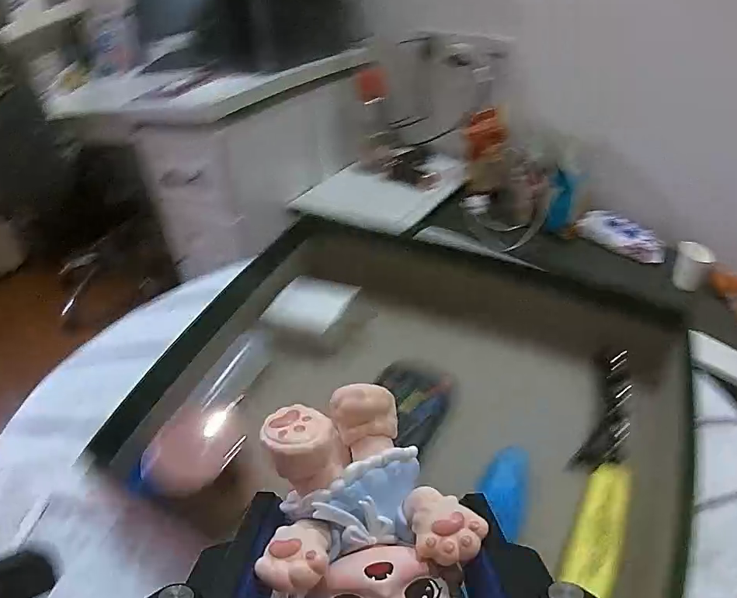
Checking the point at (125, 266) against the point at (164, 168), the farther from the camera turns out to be the point at (125, 266).
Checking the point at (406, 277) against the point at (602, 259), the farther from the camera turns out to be the point at (602, 259).
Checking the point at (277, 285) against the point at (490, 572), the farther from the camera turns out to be the point at (277, 285).
